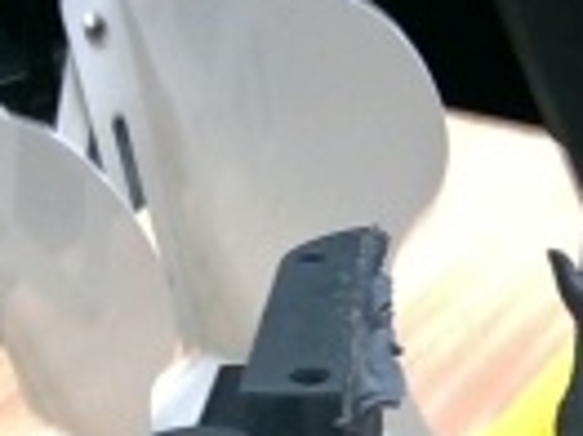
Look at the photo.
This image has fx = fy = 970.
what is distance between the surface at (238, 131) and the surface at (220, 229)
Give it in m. approx 0.05 meters
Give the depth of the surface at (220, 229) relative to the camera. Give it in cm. Approximately 38 centimeters.
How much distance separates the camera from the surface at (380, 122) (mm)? Roughly 299 millimeters from the viewpoint.
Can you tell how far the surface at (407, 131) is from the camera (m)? 0.29 meters.
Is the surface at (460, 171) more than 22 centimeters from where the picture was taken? Yes.
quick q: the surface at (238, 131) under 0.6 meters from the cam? Yes.
